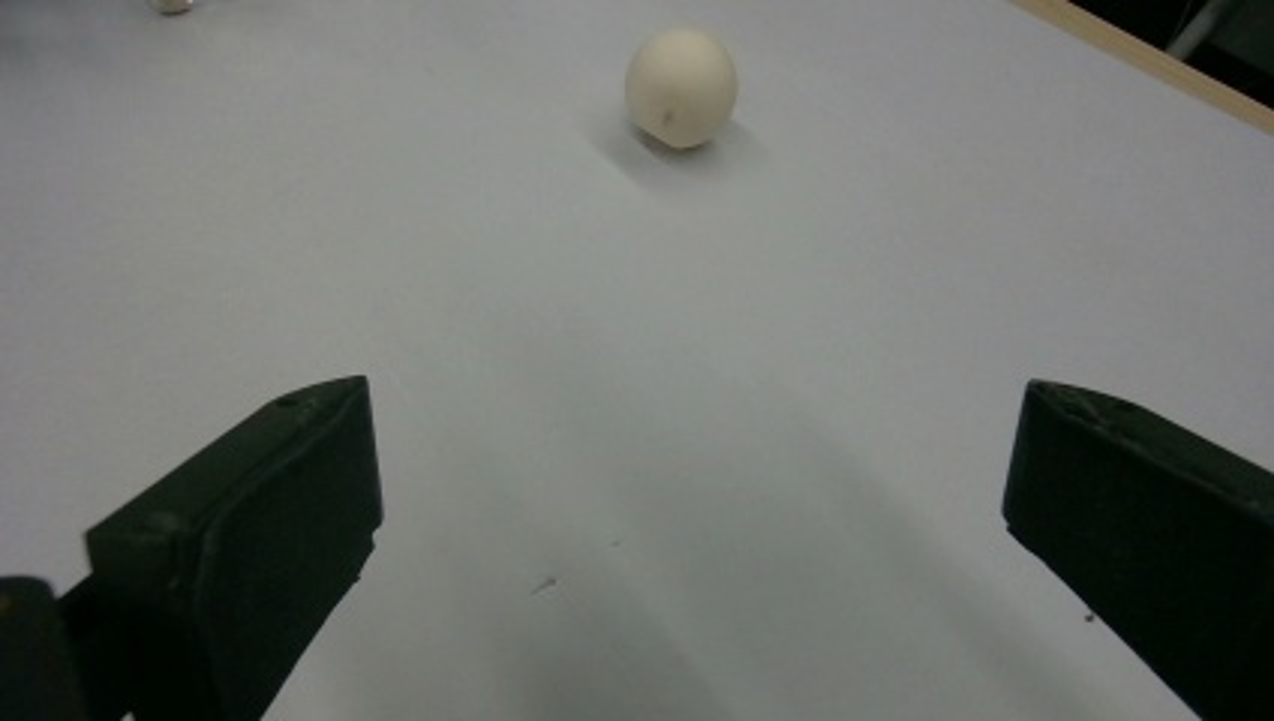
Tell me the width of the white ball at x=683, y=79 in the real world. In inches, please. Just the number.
1.5

